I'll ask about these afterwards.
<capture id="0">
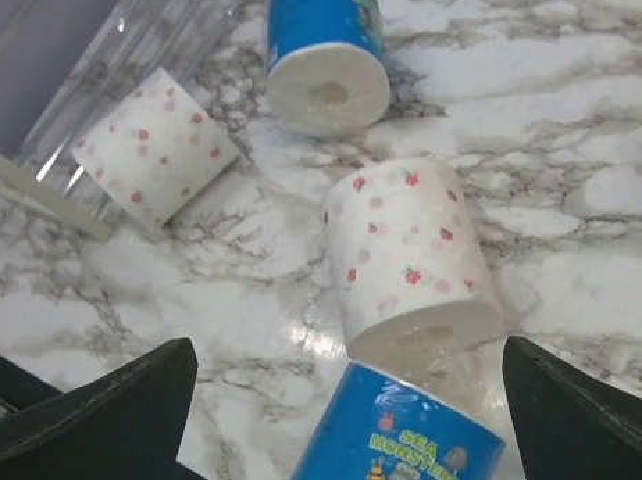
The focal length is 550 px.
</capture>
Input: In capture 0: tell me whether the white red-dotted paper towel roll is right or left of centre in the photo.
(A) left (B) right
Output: A
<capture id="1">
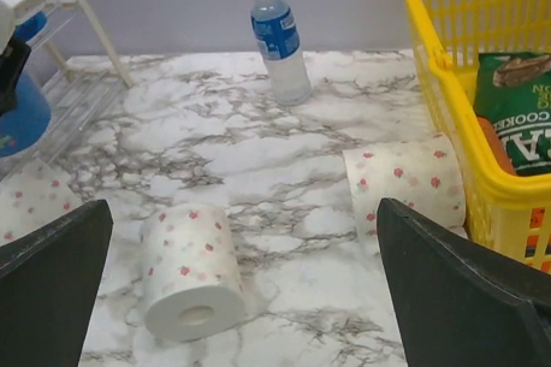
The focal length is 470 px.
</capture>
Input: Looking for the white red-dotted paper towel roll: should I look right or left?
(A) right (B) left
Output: B
